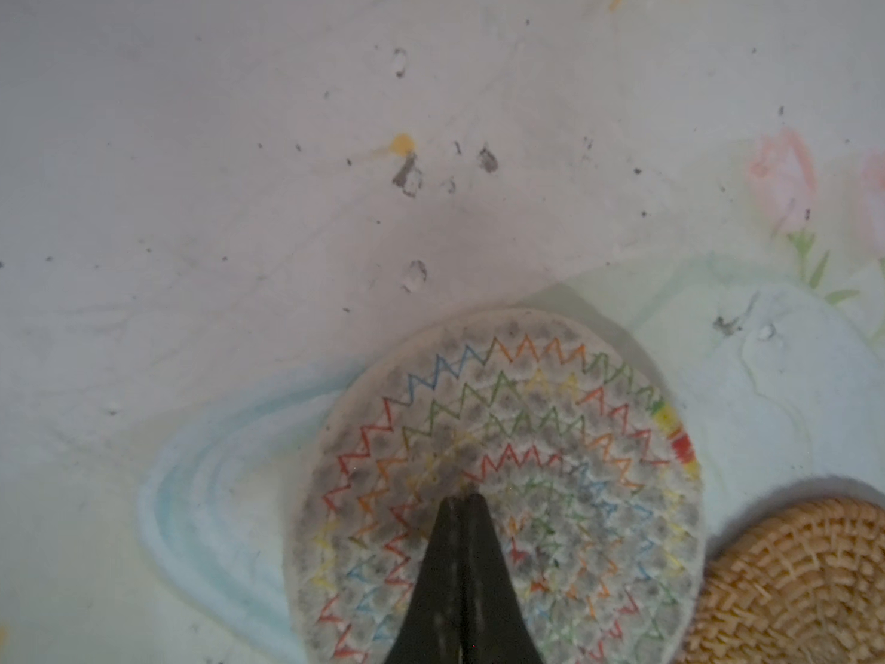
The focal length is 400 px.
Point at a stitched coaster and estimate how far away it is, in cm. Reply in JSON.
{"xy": [508, 408], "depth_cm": 9.6}
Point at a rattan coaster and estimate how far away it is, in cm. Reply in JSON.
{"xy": [823, 590], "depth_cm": 12.3}
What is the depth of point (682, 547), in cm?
10.7
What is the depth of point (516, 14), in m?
0.096
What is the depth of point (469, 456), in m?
0.095
